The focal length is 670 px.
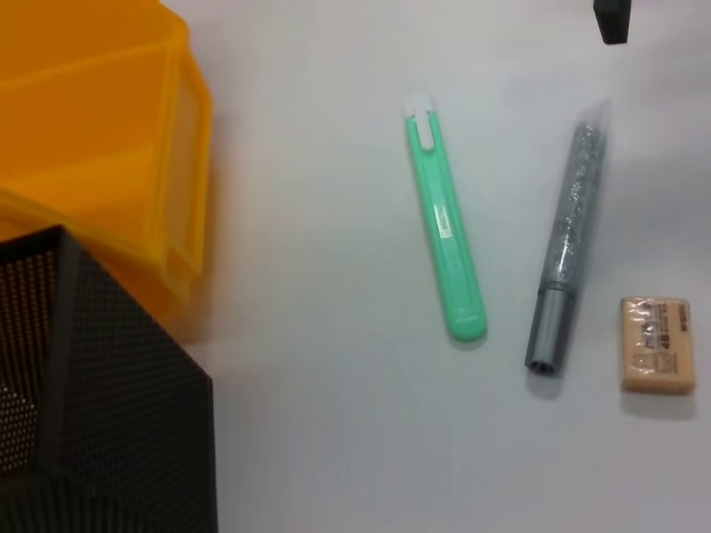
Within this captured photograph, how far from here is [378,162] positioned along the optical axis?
1.057 ft

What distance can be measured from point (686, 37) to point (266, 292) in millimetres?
228

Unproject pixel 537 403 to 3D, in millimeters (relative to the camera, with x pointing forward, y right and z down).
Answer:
(243, 67, 48)

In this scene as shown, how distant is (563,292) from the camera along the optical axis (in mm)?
251

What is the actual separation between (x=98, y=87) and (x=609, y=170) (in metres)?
0.24

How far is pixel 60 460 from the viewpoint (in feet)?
0.52

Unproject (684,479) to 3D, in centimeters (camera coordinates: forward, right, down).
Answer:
(21.9, 10.8, 6.7)

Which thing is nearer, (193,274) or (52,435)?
(52,435)

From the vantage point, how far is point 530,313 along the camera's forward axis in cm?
26.2

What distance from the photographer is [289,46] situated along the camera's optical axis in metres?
0.39

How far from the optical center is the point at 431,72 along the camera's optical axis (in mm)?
347

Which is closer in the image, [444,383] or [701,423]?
[701,423]

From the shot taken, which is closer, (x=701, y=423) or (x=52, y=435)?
(x=52, y=435)

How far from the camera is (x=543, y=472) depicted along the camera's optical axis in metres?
0.23

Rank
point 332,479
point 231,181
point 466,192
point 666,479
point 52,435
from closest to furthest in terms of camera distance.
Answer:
point 52,435, point 666,479, point 332,479, point 466,192, point 231,181

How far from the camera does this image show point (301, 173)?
0.33 m

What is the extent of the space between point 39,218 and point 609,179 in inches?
8.64

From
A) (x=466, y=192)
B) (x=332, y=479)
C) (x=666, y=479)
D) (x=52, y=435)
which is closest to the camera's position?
(x=52, y=435)

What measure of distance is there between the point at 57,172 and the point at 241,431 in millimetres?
188

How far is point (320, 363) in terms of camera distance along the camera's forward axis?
271 mm

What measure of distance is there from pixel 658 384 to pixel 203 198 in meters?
0.19

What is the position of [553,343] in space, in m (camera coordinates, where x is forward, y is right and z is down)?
(0.241, 0.073, 0.027)

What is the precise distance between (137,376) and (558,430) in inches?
5.58
